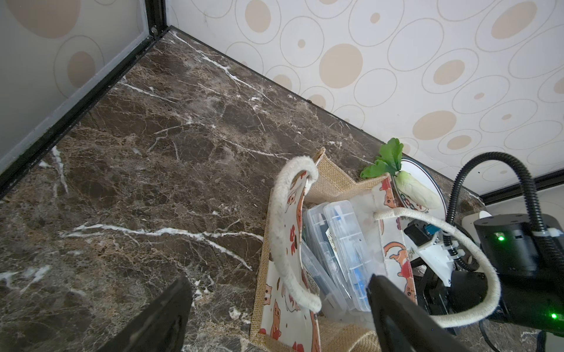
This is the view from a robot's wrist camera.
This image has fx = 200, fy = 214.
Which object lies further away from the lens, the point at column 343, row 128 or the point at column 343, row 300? The point at column 343, row 128
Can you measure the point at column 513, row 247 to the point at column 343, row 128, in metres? 0.393 m
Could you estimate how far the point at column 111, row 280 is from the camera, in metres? 0.234 m
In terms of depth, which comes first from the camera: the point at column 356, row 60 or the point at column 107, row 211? The point at column 107, row 211
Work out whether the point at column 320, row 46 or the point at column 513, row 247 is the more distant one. The point at column 320, row 46
